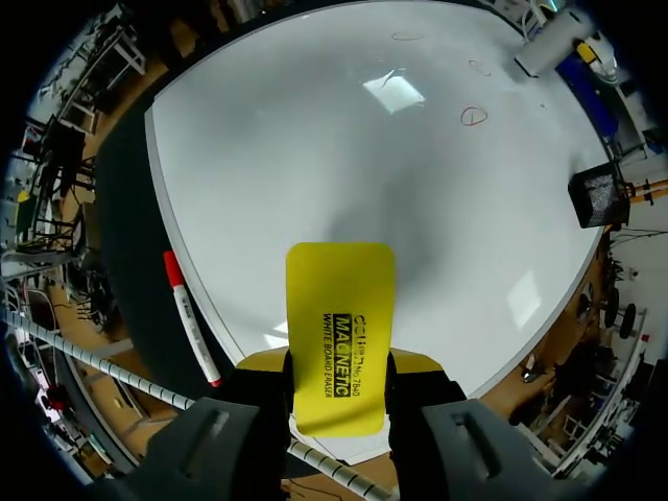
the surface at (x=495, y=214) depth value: 7.0 inches
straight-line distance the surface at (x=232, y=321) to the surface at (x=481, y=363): 9.9 inches
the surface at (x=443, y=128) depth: 7.0 inches
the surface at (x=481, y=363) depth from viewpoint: 6.9 inches
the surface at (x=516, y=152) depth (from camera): 7.0 inches
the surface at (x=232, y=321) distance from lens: 7.0 inches
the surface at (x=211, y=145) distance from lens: 7.1 inches
